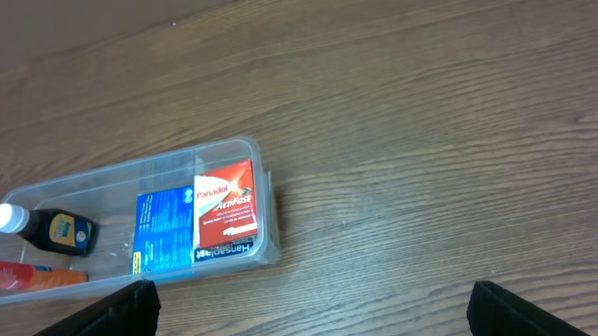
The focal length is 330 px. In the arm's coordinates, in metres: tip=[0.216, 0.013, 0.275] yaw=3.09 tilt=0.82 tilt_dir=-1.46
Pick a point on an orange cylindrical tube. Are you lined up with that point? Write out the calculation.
Orange cylindrical tube: at (12, 275)
Where the gripper would land, going straight down: (353, 309)
Error right in the picture: about -0.349 m
Error up in the picture: about 0.029 m
Picture right, in the arm's axes = (cos(yaw), sin(yaw)) = (cos(3.09), sin(3.09)) = (-0.999, 0.052)
Picture up, in the arm's axes = (-sin(yaw), cos(yaw)) = (-0.052, -0.999)
Move = error right * picture right + error up * picture up = -0.349 * (-0.999, 0.052) + 0.029 * (-0.052, -0.999) = (0.347, -0.047) m
Goal = tip + move = (0.216, 0.013) + (0.347, -0.047) = (0.563, -0.034) m
Length of the move = sqrt(0.347^2 + (-0.047)^2) = 0.350 m
Lined up (within 0.02 m)? 0.350 >= 0.02, so no
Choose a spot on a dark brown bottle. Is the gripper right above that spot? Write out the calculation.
Dark brown bottle: at (60, 231)
Where the gripper would land, going straight down: (353, 309)
Error right in the picture: about -0.356 m
Error up in the picture: about 0.086 m
Picture right, in the arm's axes = (cos(yaw), sin(yaw)) = (cos(3.09), sin(3.09)) = (-0.999, 0.052)
Picture up, in the arm's axes = (-sin(yaw), cos(yaw)) = (-0.052, -0.999)
Move = error right * picture right + error up * picture up = -0.356 * (-0.999, 0.052) + 0.086 * (-0.052, -0.999) = (0.351, -0.104) m
Goal = tip + move = (0.216, 0.013) + (0.351, -0.104) = (0.567, -0.091) m
Length of the move = sqrt(0.351^2 + (-0.104)^2) = 0.366 m
Lined up (within 0.02 m)? 0.366 >= 0.02, so no
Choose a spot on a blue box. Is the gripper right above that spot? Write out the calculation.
Blue box: at (162, 250)
Where the gripper would land, going straight down: (353, 309)
Error right in the picture: about -0.224 m
Error up in the picture: about 0.064 m
Picture right, in the arm's axes = (cos(yaw), sin(yaw)) = (cos(3.09), sin(3.09)) = (-0.999, 0.052)
Picture up, in the arm's axes = (-sin(yaw), cos(yaw)) = (-0.052, -0.999)
Move = error right * picture right + error up * picture up = -0.224 * (-0.999, 0.052) + 0.064 * (-0.052, -0.999) = (0.220, -0.076) m
Goal = tip + move = (0.216, 0.013) + (0.220, -0.076) = (0.436, -0.063) m
Length of the move = sqrt(0.220^2 + (-0.076)^2) = 0.233 m
Lined up (within 0.02 m)? 0.233 >= 0.02, so no
